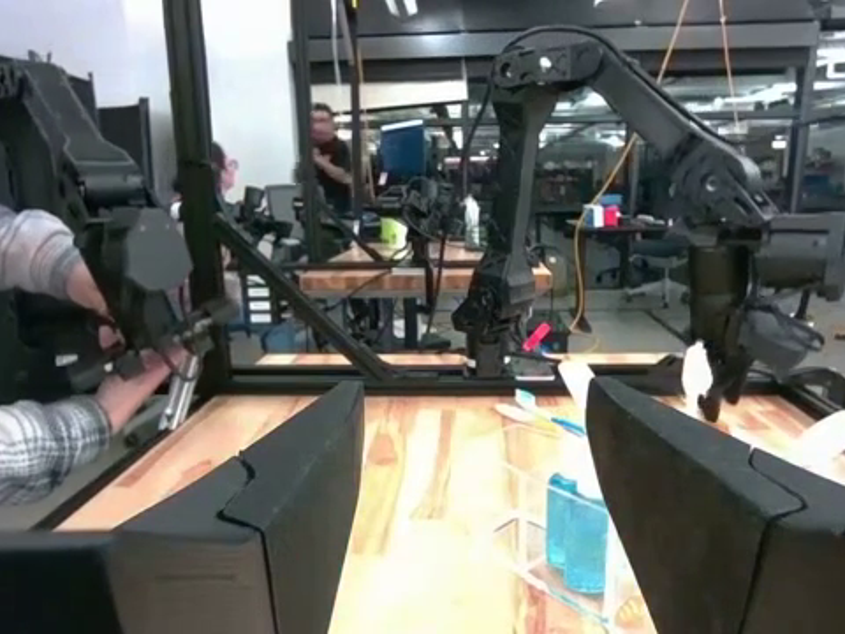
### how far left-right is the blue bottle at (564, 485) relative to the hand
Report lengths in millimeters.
78mm right, approximately.

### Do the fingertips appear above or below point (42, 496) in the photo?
In the photo, the fingertips are above point (42, 496).

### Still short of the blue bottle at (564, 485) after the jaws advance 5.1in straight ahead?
Yes.

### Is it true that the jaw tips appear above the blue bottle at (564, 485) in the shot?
Yes.

